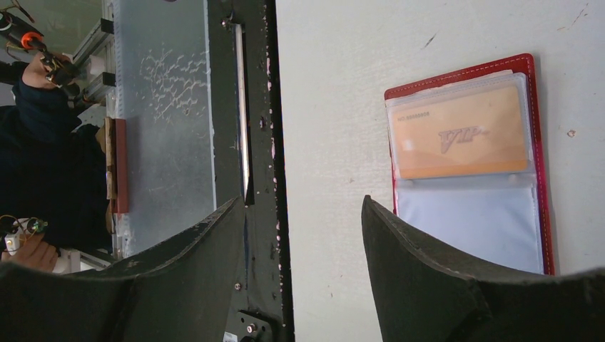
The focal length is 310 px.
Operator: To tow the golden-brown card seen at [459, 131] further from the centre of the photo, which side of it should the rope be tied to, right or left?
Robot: Right
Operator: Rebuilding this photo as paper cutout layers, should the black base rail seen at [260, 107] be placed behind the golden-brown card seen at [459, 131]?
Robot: Yes
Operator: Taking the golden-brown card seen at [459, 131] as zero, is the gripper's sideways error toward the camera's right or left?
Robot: Left
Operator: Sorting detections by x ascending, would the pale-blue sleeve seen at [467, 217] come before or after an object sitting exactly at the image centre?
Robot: After
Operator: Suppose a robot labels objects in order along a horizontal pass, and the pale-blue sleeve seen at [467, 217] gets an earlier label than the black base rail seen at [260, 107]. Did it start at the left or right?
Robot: Right
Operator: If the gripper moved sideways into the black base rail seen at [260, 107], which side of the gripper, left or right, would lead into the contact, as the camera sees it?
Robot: Left
